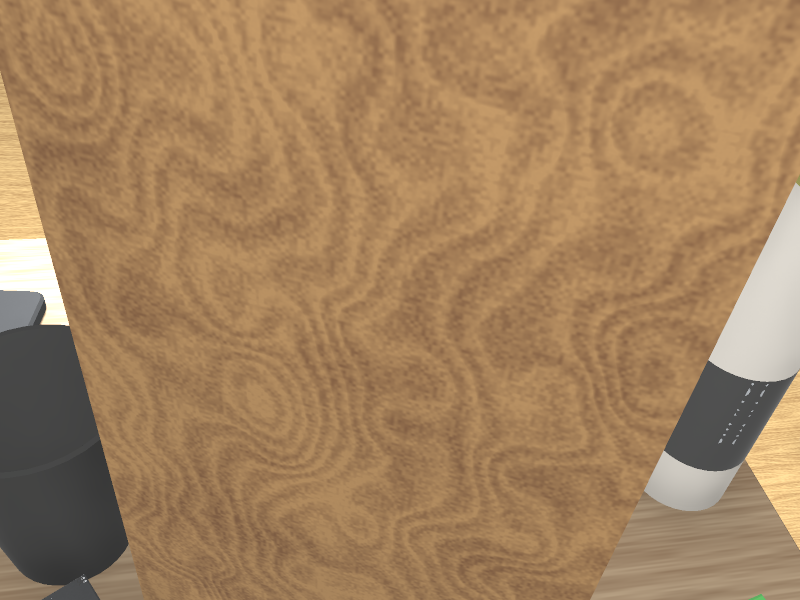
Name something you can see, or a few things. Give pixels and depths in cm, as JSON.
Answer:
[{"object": "cup", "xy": [68, 492], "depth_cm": 34.6}]

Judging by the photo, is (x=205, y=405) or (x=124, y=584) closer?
(x=205, y=405)

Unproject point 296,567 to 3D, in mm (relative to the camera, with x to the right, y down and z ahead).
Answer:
(-40, 104, 305)

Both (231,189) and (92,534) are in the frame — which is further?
(92,534)

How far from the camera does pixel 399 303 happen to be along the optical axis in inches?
7.97

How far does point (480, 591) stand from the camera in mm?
279

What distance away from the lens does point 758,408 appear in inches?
16.14

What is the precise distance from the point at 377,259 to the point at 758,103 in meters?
0.09

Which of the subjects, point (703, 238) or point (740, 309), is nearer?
point (703, 238)

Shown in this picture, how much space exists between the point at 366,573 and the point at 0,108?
90.76 inches

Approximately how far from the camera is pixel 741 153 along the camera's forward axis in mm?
153

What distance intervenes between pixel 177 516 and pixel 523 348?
0.569ft

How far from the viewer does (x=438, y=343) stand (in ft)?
0.68

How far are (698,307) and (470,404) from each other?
6.9cm

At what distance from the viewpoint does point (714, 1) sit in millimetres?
137

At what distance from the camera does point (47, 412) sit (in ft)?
1.36

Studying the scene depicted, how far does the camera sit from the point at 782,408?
1.59 meters

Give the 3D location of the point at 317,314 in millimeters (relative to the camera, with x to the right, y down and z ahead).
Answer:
(-22, 4, 213)
